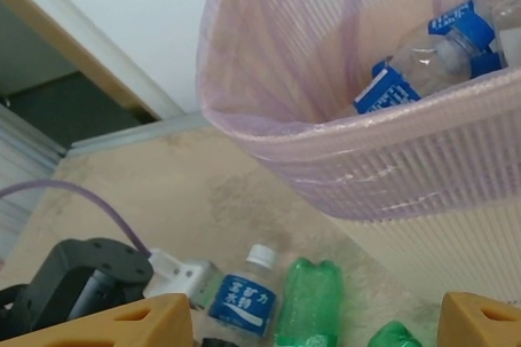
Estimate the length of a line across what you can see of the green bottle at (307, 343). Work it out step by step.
Real size ≈ 5.9 cm
Edges: (275, 340), (337, 346)
Size in pixels = √((337 - 275)² + (346 - 340)²) = 62 px
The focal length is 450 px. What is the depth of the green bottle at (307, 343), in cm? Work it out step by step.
Distance = focal length × real size / size in pixels = 450 × 5.9 / 62 = 42.8 cm
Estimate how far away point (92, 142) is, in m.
0.925
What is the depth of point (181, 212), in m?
0.668
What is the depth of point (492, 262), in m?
0.318
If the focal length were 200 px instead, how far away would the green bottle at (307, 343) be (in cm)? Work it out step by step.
Distance = focal length × real size / size in pixels = 200 × 5.9 / 62 = 19.0 cm
